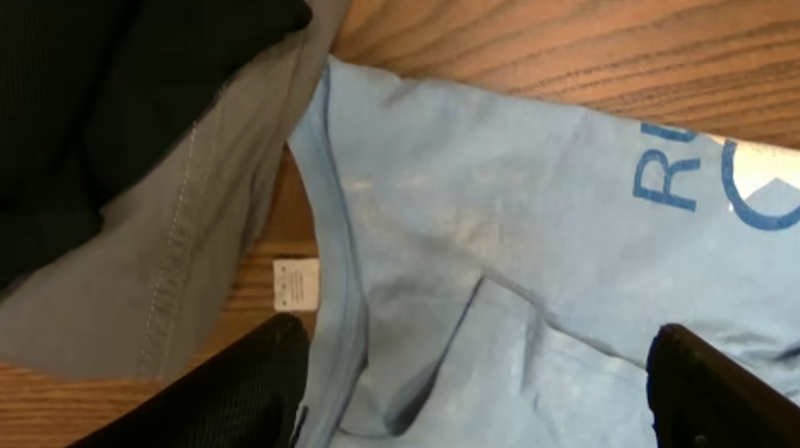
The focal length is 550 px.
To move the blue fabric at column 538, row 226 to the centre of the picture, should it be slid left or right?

left

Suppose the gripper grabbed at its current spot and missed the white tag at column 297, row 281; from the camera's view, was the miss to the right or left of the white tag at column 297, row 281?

right

